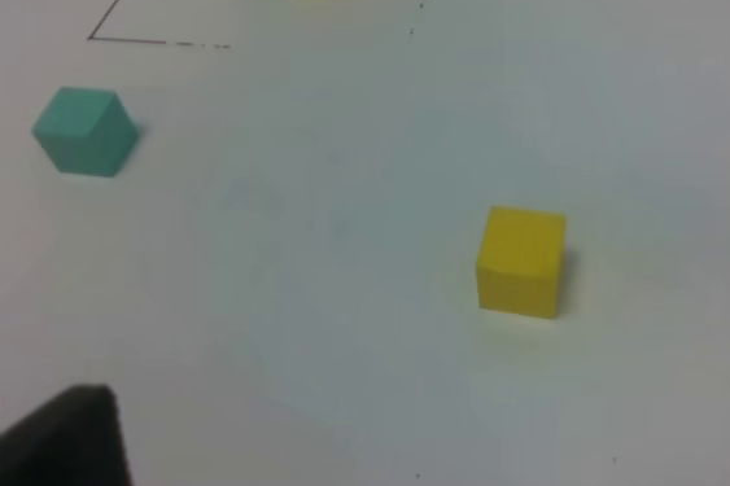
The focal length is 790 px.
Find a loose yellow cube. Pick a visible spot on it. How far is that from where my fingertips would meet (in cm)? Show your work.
Where the fingertips would meet: pixel (433, 407), depth ~ 12.0 cm
Loose yellow cube: pixel (520, 261), depth ~ 38.5 cm
Forward = object depth - fingertip depth = 38.5 - 12.0 = 26.5 cm
Right of the fingertips ~ 4.8 cm
Down from the fingertips ~ -0.5 cm
Distance = sqrt(forward**2 + right**2 + down**2) = sqrt(26.5**2 + 4.8**2 + (-0.5)**2) = 26.9 cm
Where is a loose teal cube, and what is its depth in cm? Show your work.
Location: (84, 131)
Opposite edges: (81, 173), (90, 88)
Apparent size = sqrt((90 - 81)**2 + (173 - 88)**2) = 85 px
Physical size ~ 5.3 cm
Distance = focal length * physical size / apparent size = 790 * 5.3 / 85 = 49.3 cm
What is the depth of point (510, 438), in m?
0.367
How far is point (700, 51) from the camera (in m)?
0.520
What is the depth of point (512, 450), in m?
0.364
